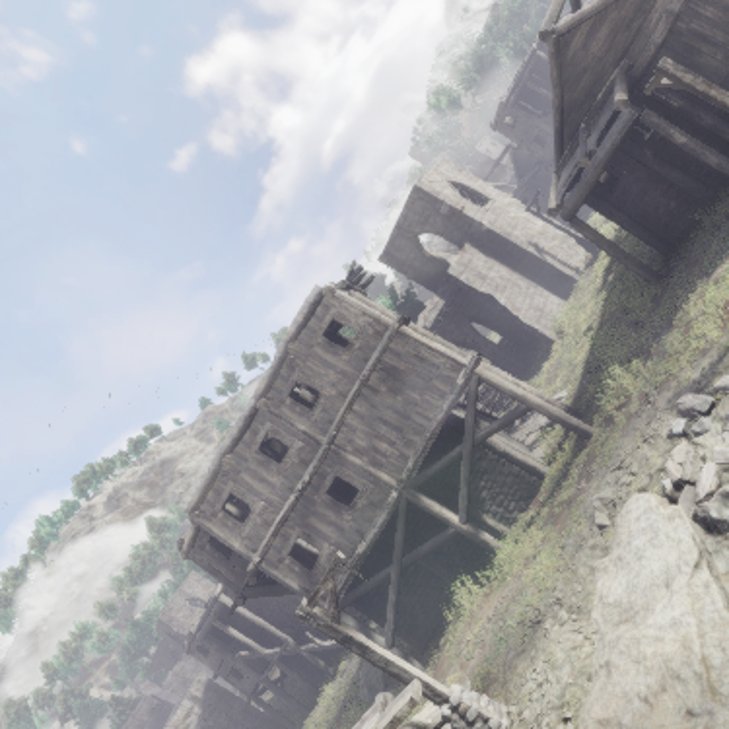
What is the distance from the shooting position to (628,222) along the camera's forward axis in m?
22.1

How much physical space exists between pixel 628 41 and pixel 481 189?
69.4 feet

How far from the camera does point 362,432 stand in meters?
21.1

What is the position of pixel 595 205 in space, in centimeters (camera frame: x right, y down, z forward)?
(880, -606, 2224)

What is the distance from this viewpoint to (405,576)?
23233 mm

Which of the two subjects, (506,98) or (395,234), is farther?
(506,98)

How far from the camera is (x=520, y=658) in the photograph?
1417cm

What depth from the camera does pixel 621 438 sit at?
673 inches

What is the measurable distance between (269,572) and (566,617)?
36.7 ft

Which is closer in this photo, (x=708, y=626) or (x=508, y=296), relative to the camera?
(x=708, y=626)

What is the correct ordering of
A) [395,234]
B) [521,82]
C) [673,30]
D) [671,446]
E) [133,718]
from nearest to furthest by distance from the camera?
1. [671,446]
2. [673,30]
3. [395,234]
4. [521,82]
5. [133,718]

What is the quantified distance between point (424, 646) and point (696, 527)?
14040 mm

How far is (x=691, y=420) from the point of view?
44.5ft

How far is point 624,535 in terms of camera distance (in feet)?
44.8

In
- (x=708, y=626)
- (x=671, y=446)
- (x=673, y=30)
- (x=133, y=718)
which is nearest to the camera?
(x=708, y=626)

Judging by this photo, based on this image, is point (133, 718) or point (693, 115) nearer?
point (693, 115)

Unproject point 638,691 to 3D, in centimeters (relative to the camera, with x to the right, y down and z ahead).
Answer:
(423, 494, 953)

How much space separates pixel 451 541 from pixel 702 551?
42.3 ft

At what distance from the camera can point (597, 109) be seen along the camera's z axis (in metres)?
20.1

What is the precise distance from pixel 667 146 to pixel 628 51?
3.47 meters

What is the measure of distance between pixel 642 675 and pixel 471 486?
13.0 metres

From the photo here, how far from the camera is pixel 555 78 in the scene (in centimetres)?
1995

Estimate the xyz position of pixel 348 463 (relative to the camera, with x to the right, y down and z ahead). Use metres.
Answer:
(-0.38, 3.19, 21.22)
